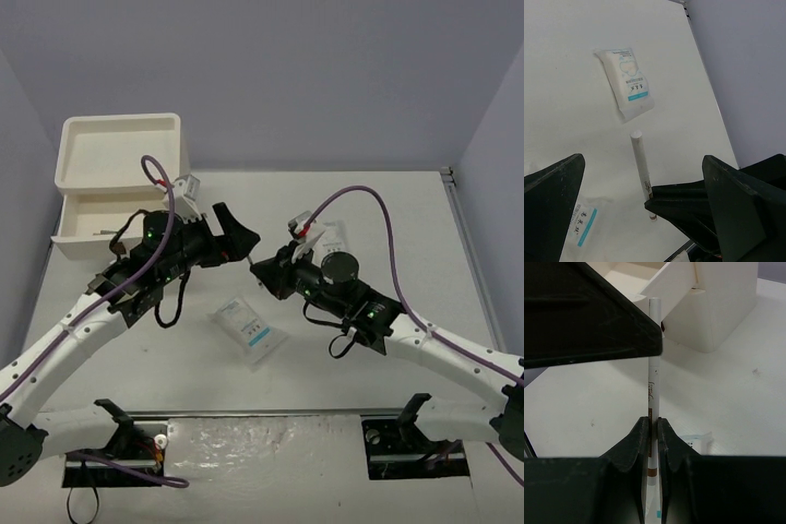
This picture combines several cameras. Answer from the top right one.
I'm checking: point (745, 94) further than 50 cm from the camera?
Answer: yes
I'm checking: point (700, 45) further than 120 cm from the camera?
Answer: no
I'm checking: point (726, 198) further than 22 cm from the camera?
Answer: no
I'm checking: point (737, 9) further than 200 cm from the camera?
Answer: no
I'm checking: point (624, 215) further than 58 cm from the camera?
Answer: no
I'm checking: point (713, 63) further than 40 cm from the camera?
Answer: yes
